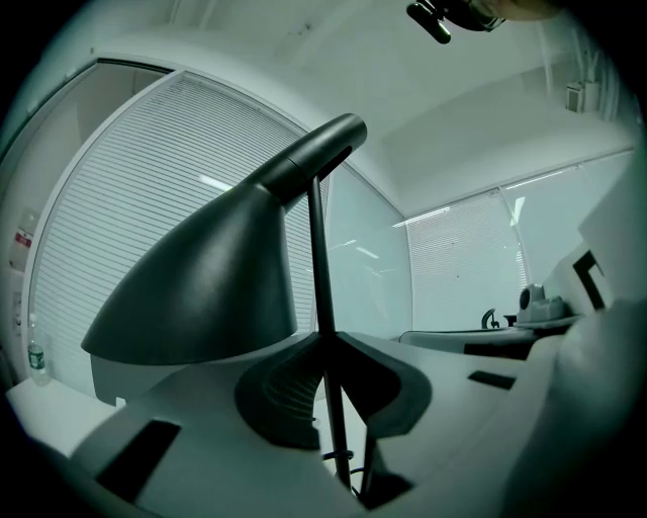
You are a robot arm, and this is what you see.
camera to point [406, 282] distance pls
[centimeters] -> approximately 141.5cm
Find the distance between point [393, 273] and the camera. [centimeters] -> approximately 125.9cm
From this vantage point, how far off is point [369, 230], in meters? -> approximately 1.133m
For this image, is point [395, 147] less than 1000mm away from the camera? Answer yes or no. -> no
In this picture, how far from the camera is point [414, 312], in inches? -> approximately 55.1in
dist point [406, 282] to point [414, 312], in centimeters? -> approximately 33.1cm
